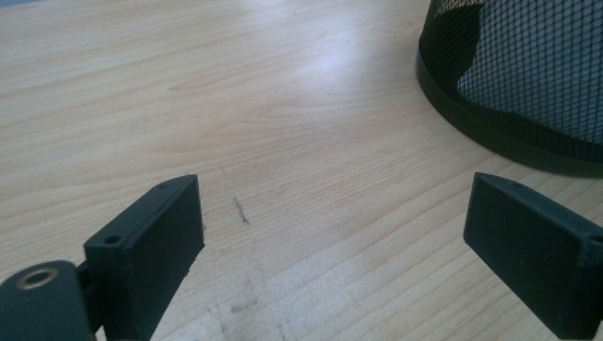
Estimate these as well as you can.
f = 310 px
Question: Between the spot at (x=174, y=220) and the spot at (x=329, y=270), which is further from where the shot was taken? Tell me briefly.
Answer: The spot at (x=329, y=270), by depth.

Question: depth of the spot at (x=113, y=141)
Tell me briefly.
Answer: Roughly 19.5 centimetres.

Question: So which is further, the spot at (x=110, y=326) or the spot at (x=347, y=186)? Tell me briefly.
Answer: That would be the spot at (x=347, y=186).

Question: How much distance separates the camera from the spot at (x=161, y=202)? Tell me briefly.
Answer: The spot at (x=161, y=202) sits about 7.7 centimetres away.

Question: Guess how far the spot at (x=586, y=70) is from the lens. Tell me briefly.
Answer: 15.3 centimetres from the camera.

Question: need distance the spot at (x=329, y=270) to the spot at (x=161, y=202)
Tell me briefly.
Answer: approx 10.0 centimetres

